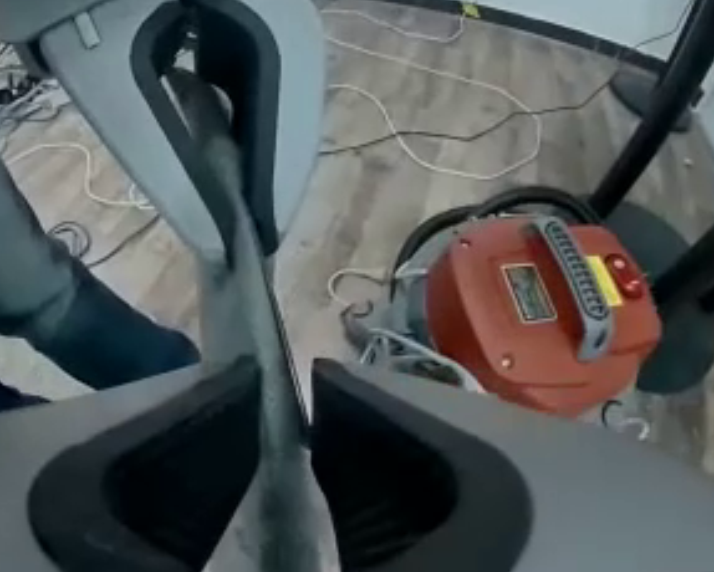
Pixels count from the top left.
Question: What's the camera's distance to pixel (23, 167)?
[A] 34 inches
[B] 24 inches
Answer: A

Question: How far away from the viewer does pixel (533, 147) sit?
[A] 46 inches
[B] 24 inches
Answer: A

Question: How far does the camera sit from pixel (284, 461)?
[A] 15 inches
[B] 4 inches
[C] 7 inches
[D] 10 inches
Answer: B

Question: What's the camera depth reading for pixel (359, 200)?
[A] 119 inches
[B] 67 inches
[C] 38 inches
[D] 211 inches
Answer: C

